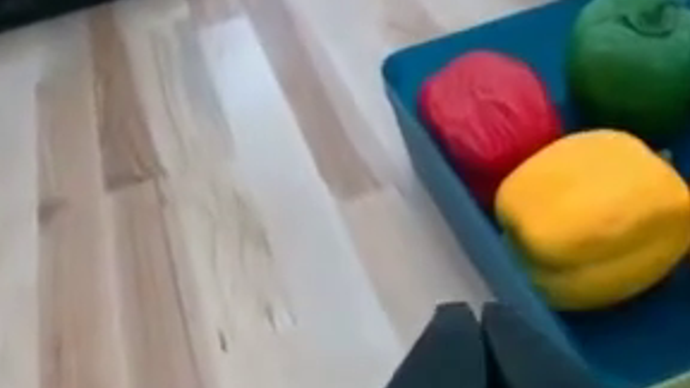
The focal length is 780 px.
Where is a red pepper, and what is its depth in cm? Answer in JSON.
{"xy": [492, 118], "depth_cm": 39.1}
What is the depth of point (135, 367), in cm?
39.0
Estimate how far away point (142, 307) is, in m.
0.420
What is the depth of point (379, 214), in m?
0.449
